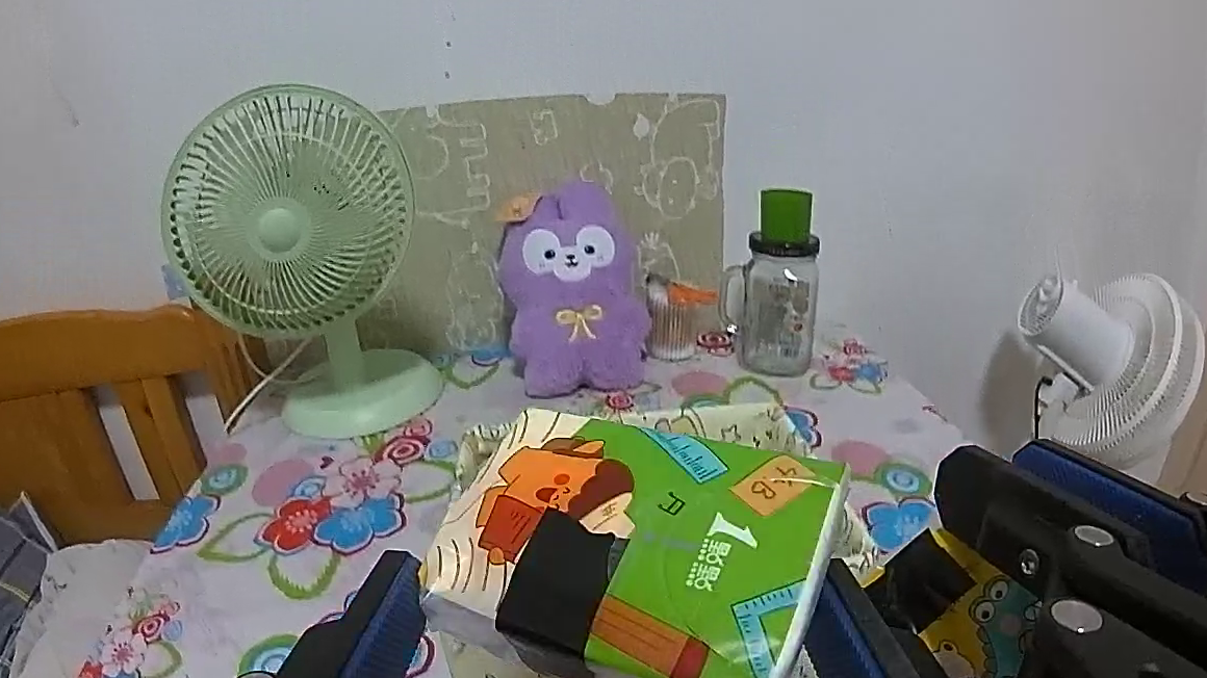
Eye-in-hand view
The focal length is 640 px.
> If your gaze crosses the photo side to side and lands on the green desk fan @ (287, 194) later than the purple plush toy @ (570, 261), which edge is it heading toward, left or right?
left
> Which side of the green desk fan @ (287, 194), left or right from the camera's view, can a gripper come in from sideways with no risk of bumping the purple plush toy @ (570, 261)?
left
